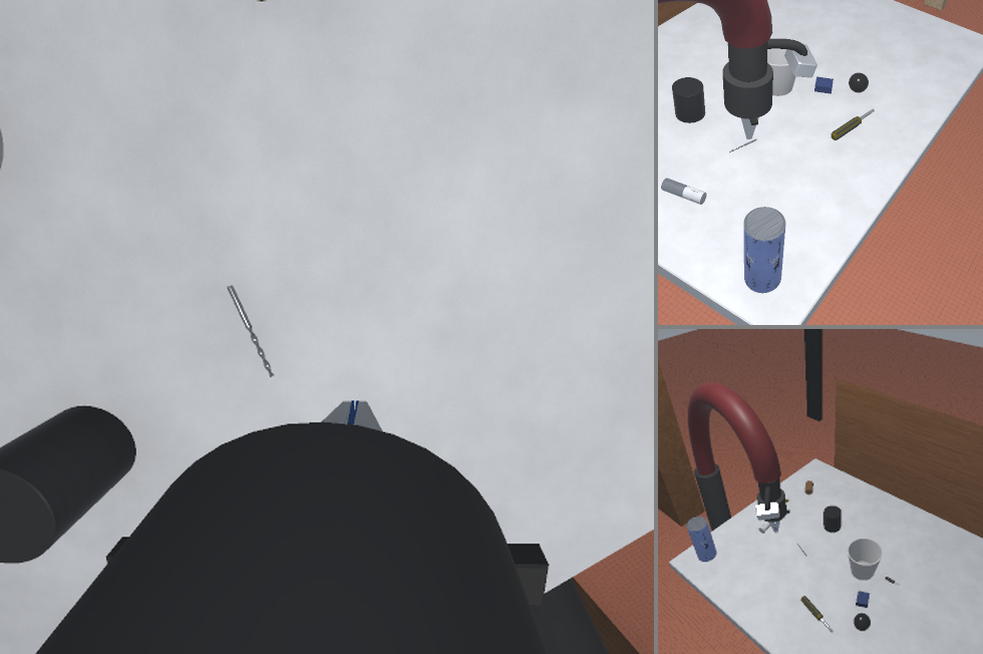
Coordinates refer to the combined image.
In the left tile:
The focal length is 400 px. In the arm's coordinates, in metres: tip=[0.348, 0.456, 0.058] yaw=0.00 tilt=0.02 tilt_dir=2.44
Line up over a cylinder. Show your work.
Cylinder: at (39, 484)
Going straight down, the gripper lands at: (367, 342)
Gap right in the image ≈ -0.150 m
Gap up in the image ≈ -0.055 m
Image right, in the arm's axes = (cos(yaw), sin(yaw)) = (cos(0.00), sin(0.00)) = (1.000, 0.000)
Image up, in the arm's axes = (-sin(yaw), cos(yaw)) = (0.000, 1.000)
Move = gap right · image right + gap up · image up = -0.150 · (1.000, 0.000) + (-0.055) · (0.000, 1.000) = (-0.150, -0.055) m
New position = tip + move = (0.348, 0.456) + (-0.150, -0.055) = (0.198, 0.401) m
Distance to move = √((-0.150)² + (-0.055)²) = 0.160 m
Lined up to begin with (within 0.02 m)? 0.160 ≥ 0.02, so no
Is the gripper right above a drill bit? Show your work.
Drill bit: at (248, 327)
Going straight down, the gripper lands at: (367, 342)
Gap right in the image ≈ -0.067 m
Gap up in the image ≈ 0.008 m
Image right, in the arm's axes = (cos(yaw), sin(yaw)) = (cos(0.00), sin(0.00)) = (1.000, 0.000)
Image up, in the arm's axes = (-sin(yaw), cos(yaw)) = (0.000, 1.000)
Move = gap right · image right + gap up · image up = -0.067 · (1.000, 0.000) + 0.008 · (0.000, 1.000) = (-0.067, 0.008) m
New position = tip + move = (0.348, 0.456) + (-0.067, 0.008) = (0.281, 0.464) m
Distance to move = √((-0.067)² + 0.008²) = 0.067 m
Lined up (within 0.02 m)? 0.067 ≥ 0.02, so no
